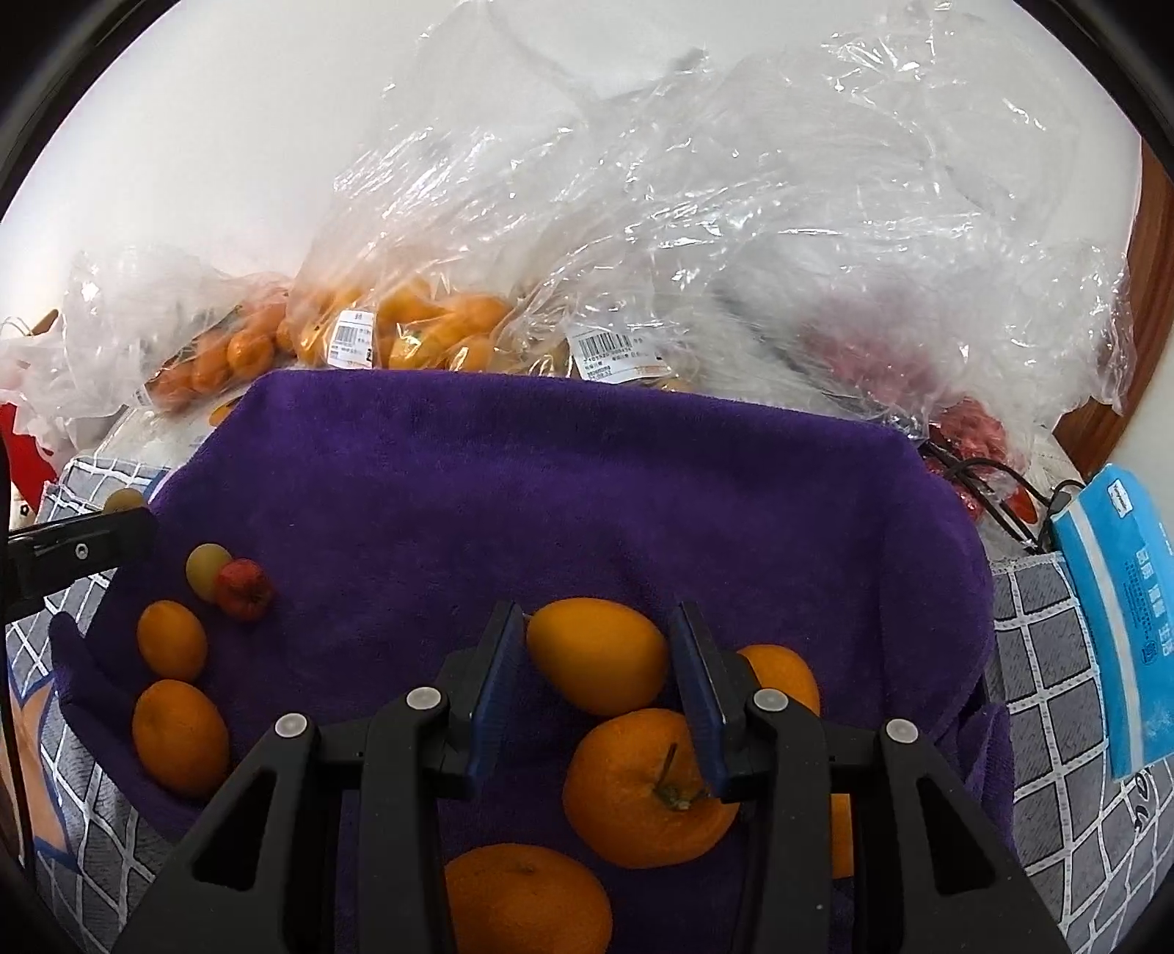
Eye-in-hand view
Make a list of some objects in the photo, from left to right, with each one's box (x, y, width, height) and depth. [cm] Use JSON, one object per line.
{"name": "purple towel", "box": [52, 371, 961, 583], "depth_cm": 17.3}
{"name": "small red fruit", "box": [214, 558, 60, 64], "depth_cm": 12.7}

